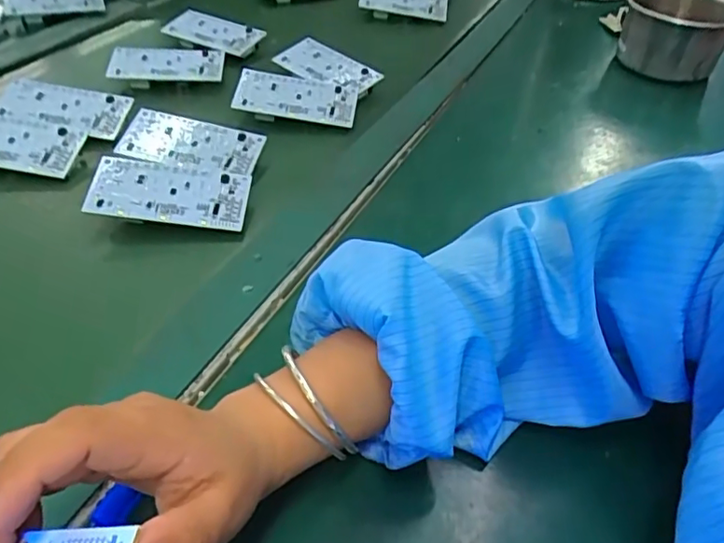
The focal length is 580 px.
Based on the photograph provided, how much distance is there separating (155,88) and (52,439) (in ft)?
1.63

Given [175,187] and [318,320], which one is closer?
[318,320]

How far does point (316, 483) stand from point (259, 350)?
0.10 m

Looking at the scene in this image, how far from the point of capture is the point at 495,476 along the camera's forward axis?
0.30 meters

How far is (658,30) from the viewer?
65.0 centimetres

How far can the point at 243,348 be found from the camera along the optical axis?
35.9 centimetres

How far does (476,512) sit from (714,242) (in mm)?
168

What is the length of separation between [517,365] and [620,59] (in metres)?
0.52

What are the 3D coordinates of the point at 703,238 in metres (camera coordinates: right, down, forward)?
(0.148, -0.014, 0.253)

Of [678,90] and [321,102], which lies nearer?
[321,102]

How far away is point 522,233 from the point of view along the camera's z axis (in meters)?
0.32

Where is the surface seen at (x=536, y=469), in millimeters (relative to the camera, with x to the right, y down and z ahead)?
(93, 106, 310)

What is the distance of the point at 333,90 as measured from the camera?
1.825ft

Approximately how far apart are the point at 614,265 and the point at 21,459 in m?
0.26

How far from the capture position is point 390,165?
50.5 cm

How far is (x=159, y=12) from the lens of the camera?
0.76 meters

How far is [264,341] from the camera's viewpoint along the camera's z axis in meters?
0.37

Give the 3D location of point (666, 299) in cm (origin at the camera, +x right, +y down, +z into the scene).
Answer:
(13.5, 1.2, 25.9)

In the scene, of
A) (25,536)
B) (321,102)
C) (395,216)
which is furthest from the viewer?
(321,102)

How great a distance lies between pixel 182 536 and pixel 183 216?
0.931ft

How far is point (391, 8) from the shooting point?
74.9 cm

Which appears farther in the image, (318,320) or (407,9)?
(407,9)

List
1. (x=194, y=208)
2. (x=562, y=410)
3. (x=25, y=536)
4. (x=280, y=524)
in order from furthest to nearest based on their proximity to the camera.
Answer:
1. (x=194, y=208)
2. (x=562, y=410)
3. (x=280, y=524)
4. (x=25, y=536)
